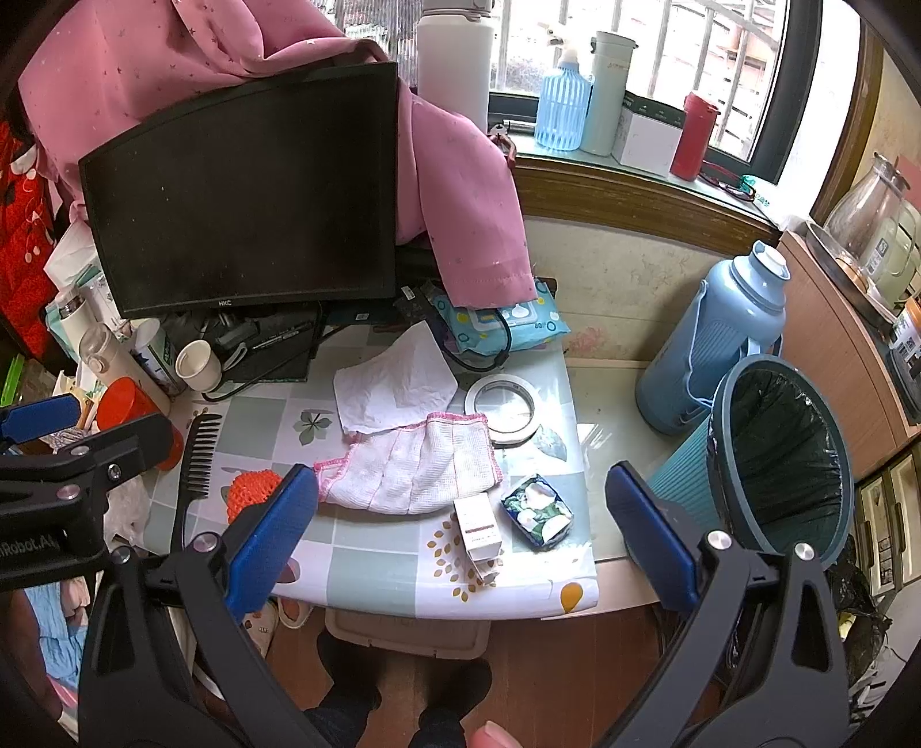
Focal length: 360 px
- Would a person facing the camera need to reach to their right to get the white cup?
- yes
- To drag the white cup toward the centre of the photo, which way should it be pulled, right or left?
- right
